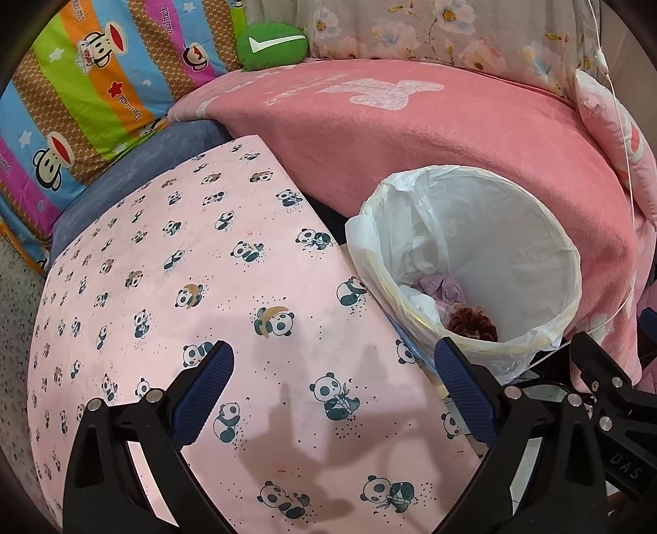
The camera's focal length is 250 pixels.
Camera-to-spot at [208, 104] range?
0.616 m.

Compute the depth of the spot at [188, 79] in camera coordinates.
0.719 m.

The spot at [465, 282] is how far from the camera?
0.387 m.

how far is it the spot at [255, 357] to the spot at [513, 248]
0.343 m.

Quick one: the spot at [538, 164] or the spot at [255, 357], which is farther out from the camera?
The spot at [538, 164].

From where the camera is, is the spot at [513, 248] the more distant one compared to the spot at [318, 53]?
Nope.

